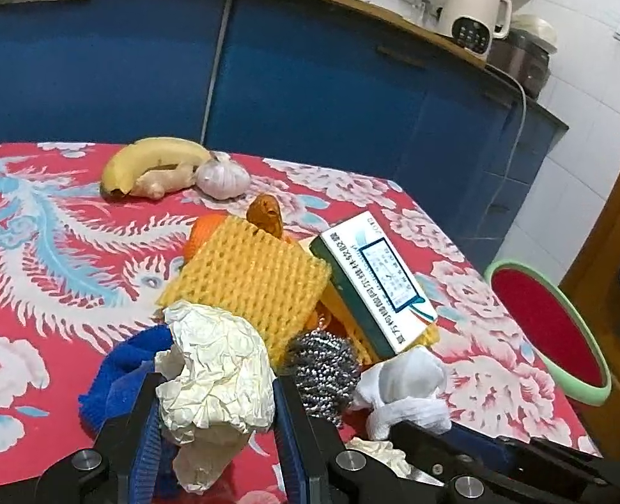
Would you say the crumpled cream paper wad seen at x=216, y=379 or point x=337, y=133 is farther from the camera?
Point x=337, y=133
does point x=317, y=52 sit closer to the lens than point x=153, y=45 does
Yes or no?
No
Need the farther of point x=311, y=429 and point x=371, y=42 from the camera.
Point x=371, y=42
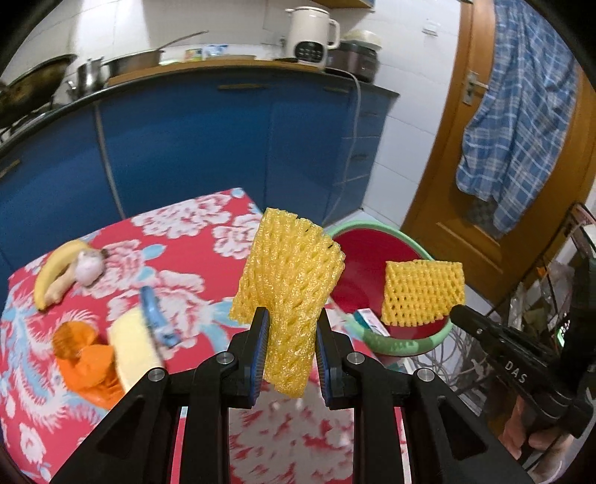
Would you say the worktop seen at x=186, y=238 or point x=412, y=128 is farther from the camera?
Point x=412, y=128
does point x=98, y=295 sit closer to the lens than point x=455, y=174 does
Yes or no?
Yes
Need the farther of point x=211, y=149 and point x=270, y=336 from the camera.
Point x=211, y=149
